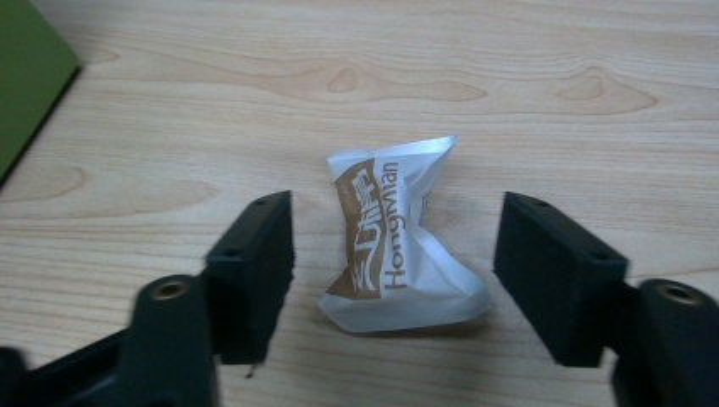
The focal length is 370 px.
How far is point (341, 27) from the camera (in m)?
0.170
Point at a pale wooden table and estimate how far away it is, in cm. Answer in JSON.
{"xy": [524, 77], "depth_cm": 15.3}
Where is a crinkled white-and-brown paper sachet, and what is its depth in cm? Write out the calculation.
Pixel: (395, 243)
Edge pixels: (381, 149), (407, 327)
Size in the image = √((407 - 381)² + (327 - 149)²) = 180 px
Physical size ≈ 5.2 cm
Depth = focal length × physical size / size in the image = 370 × 5.2 / 180 = 10.7 cm
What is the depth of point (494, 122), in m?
0.142
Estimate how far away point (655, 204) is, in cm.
12.5
